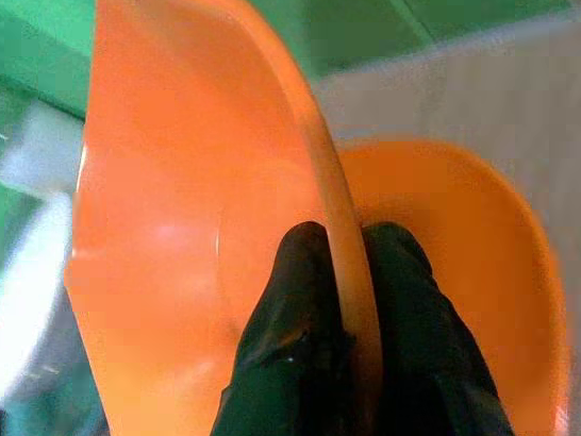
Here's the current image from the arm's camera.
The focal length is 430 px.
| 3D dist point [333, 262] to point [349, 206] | 0.9 centimeters |
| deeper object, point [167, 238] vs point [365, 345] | point [167, 238] |
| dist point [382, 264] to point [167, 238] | 13.9 centimeters |
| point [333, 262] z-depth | 6.9 centimeters |
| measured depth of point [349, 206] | 6.8 centimeters |
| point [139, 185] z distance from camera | 18.4 centimeters |
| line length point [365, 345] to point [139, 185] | 14.5 centimeters |
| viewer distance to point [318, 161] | 7.0 centimeters |
